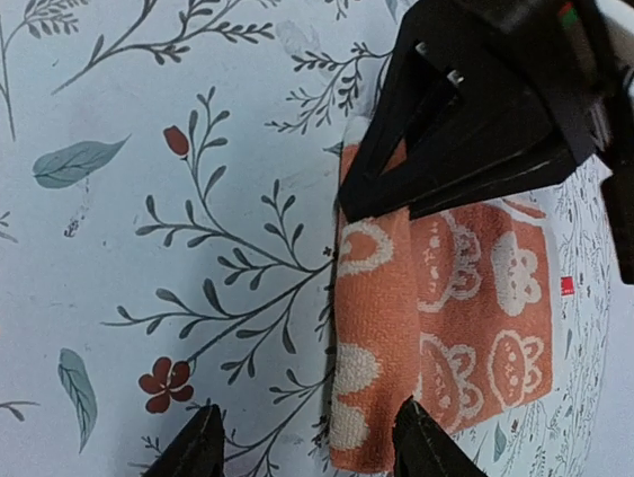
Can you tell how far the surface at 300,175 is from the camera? Approximately 0.144 m.
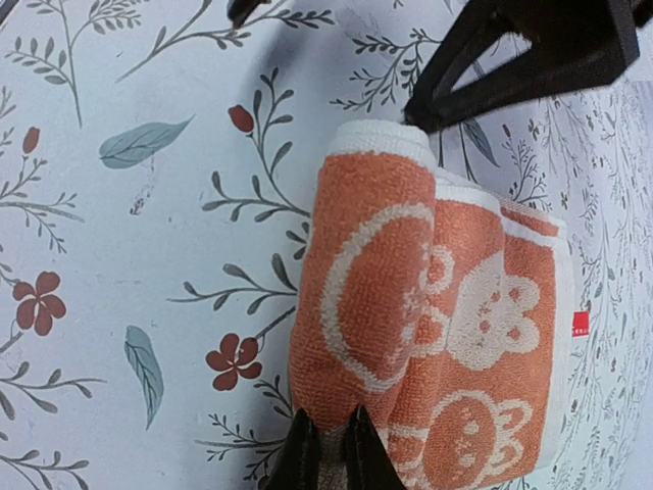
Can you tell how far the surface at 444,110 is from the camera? Approximately 0.110 m.
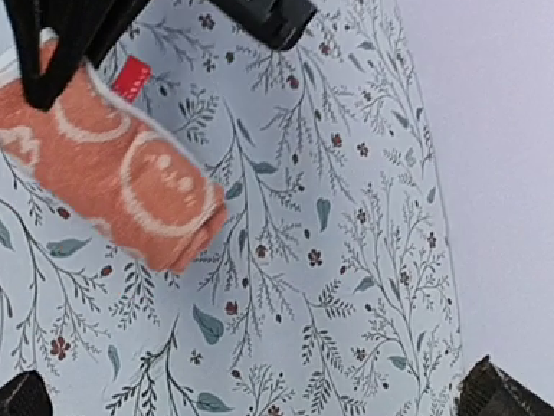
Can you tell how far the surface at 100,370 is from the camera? Approximately 0.303 m.
